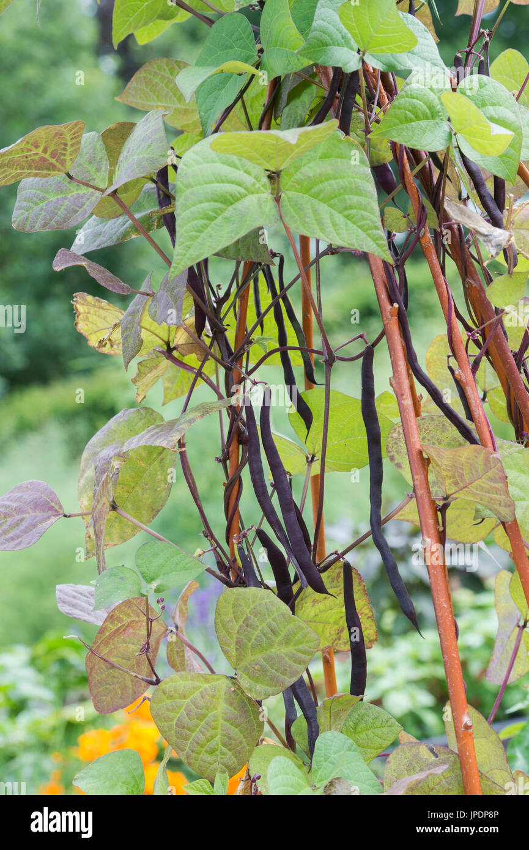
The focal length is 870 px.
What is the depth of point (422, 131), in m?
0.55
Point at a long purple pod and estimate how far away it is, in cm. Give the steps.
Position in the image: (287, 502)
Edge pixels: (265, 388), (317, 592)
Size in the image = √((317 - 265)² + (592 - 388)²) = 211 px
True size ≈ 14.6 cm
Distance = focal length × true size / size in the image = 870 × 14.6 / 211 = 60.2 cm
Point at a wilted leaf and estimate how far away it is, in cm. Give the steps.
Position in the image: (122, 654)
Edge pixels: (103, 713), (142, 598)
Size in the image = √((142 - 103)² + (713 - 598)²) = 121 px
True size ≈ 9.0 cm
Distance = focal length × true size / size in the image = 870 × 9.0 / 121 = 64.7 cm
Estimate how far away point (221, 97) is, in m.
0.59
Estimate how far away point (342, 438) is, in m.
0.69
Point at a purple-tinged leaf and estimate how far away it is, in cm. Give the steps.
Position in the image: (132, 479)
Edge pixels: (99, 555), (139, 409)
Size in the image = √((139 - 99)² + (555 - 409)²) = 151 px
True size ≈ 12.0 cm
Distance = focal length × true size / size in the image = 870 × 12.0 / 151 = 69.1 cm
